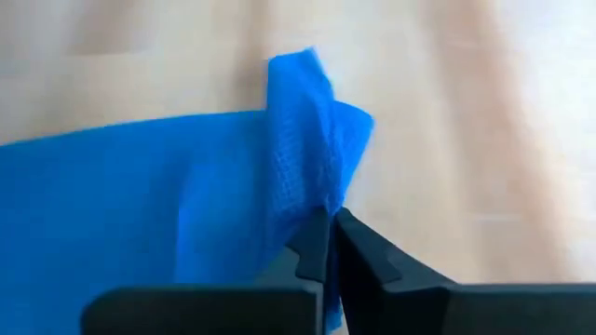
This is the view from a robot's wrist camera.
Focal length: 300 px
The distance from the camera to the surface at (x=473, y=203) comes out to 109 mm.
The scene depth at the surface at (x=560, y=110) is 122 mm.
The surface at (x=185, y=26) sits 139 mm from the camera.
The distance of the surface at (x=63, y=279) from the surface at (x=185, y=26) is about 114 mm.
